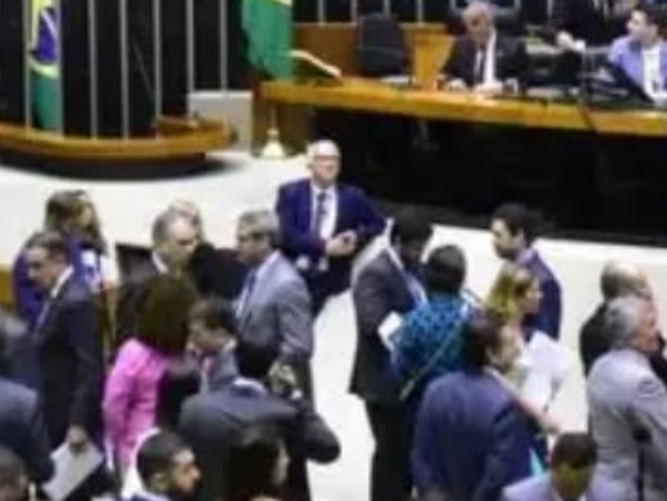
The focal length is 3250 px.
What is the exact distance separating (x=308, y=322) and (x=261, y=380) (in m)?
2.22

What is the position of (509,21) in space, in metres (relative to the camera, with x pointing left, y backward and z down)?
(-0.92, -17.17, -1.20)

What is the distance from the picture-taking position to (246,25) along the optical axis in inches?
712

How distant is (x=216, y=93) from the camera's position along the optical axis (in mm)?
19199

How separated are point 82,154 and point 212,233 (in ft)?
4.47

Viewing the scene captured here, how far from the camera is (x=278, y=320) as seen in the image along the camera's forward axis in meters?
12.0

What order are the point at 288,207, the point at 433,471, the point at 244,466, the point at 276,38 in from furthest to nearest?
the point at 276,38 → the point at 288,207 → the point at 433,471 → the point at 244,466

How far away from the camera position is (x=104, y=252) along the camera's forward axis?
42.3ft

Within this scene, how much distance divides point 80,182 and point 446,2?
259 cm

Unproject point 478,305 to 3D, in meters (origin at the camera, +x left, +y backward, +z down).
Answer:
(-0.50, -11.19, 0.19)

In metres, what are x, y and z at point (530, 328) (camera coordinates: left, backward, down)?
(-0.68, -11.39, 0.27)

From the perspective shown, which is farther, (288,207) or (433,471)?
(288,207)

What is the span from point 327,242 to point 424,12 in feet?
19.1

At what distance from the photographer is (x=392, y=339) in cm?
1208

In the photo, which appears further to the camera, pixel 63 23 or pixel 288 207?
pixel 63 23

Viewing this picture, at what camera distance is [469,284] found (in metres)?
15.0

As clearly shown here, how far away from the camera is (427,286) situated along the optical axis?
11.5m

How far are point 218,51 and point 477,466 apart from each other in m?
9.51

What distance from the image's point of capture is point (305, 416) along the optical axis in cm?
1002

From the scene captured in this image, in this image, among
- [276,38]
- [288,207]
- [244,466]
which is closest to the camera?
[244,466]

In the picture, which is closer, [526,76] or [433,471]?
[433,471]

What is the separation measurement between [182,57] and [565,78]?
426 cm

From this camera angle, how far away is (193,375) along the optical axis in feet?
34.3
